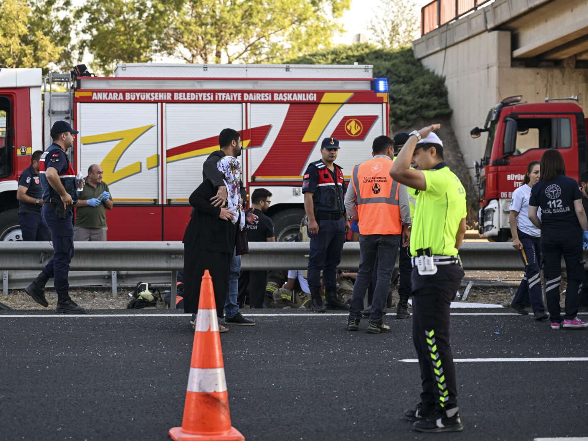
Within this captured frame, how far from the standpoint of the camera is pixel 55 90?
1359cm

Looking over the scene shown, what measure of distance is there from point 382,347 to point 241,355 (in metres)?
1.20

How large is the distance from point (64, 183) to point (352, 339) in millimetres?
3364

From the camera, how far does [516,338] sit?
6.53 metres

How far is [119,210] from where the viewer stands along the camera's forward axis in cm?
1213

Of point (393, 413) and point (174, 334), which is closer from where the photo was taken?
point (393, 413)

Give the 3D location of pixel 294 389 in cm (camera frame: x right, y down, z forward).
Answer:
(0, 109, 476)

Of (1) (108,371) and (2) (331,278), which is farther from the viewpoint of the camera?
(2) (331,278)

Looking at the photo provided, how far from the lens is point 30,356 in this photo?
18.3 ft

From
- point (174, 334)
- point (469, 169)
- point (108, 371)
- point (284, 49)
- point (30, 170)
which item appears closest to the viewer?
point (108, 371)

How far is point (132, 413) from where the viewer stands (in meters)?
4.19

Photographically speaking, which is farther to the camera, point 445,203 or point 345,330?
point 345,330

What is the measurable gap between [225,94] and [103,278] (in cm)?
392

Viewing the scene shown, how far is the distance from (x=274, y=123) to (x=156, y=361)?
741 cm

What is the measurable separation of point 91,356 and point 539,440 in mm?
3335

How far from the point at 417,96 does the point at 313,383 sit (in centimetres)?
2108

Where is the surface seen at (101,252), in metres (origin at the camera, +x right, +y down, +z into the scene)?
(-2.20, 0.37, 8.44)

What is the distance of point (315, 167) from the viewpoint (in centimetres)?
821

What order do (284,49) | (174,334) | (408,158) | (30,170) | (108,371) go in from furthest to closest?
(284,49), (30,170), (174,334), (108,371), (408,158)

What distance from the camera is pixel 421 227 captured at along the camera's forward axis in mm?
4189

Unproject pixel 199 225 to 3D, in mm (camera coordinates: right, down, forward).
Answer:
(-841, 41, 6568)

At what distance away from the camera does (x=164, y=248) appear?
334 inches

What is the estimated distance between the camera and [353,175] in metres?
7.18
